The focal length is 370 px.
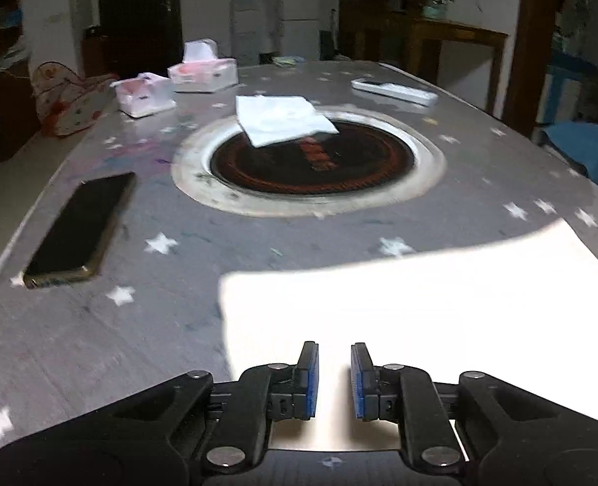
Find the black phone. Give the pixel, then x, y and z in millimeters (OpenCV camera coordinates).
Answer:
(81, 230), at (-194, -13, 287)

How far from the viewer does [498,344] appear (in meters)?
0.181

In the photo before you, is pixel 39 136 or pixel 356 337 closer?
pixel 356 337

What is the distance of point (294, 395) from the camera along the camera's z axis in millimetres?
98

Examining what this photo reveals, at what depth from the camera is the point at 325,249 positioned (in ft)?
0.870

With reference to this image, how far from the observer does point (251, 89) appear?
26.16 inches

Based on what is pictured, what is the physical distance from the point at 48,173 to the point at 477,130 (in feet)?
8.439

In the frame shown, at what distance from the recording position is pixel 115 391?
0.569 ft

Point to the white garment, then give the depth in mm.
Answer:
[431,309], 206 mm

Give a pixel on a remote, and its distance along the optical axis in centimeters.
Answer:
(394, 91), 59.5 centimeters

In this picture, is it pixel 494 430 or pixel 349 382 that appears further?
pixel 349 382

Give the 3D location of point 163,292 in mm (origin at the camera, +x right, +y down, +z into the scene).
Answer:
(-92, 32, 235)

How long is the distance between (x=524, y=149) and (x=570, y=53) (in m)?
3.445

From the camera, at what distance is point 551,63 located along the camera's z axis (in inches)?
84.48

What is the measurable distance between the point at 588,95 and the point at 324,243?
141.33 inches

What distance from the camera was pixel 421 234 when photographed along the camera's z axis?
277 millimetres

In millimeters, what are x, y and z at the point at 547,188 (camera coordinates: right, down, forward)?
(276, -66, 343)

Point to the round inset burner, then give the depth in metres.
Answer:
[312,171], 0.375 metres

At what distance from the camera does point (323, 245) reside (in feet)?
0.885

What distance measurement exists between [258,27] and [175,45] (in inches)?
41.12

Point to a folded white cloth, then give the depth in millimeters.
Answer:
(282,119), 492 millimeters

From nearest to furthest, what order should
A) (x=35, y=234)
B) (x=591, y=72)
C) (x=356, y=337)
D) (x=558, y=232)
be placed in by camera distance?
(x=356, y=337)
(x=558, y=232)
(x=35, y=234)
(x=591, y=72)
